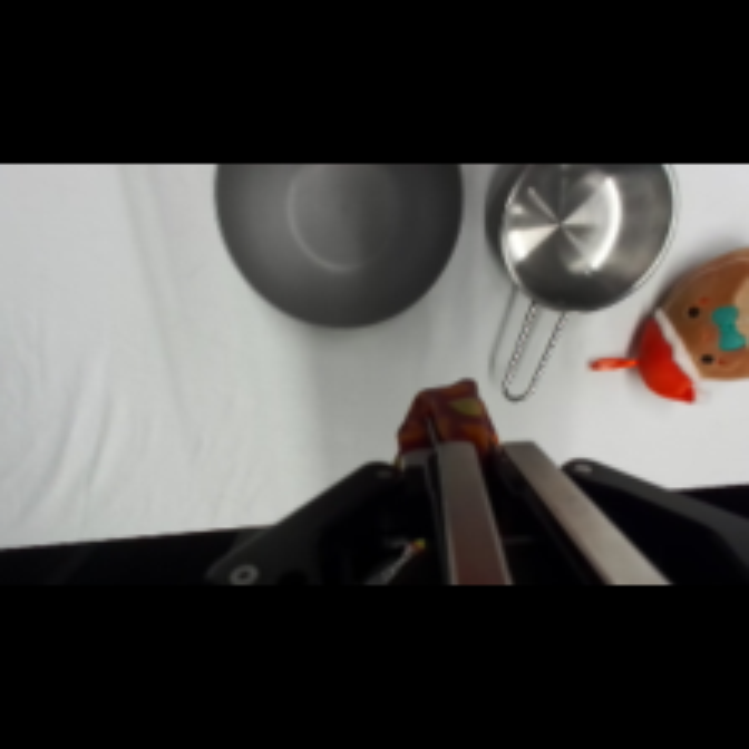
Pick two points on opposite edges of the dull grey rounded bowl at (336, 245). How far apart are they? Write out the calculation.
True span: about 16.7 cm
Opposite edges: (229, 245), (453, 245)
Span in pixels = 453 - 229 = 224 px
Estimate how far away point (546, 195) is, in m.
0.339
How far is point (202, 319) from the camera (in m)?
0.371
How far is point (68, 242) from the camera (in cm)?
34.6
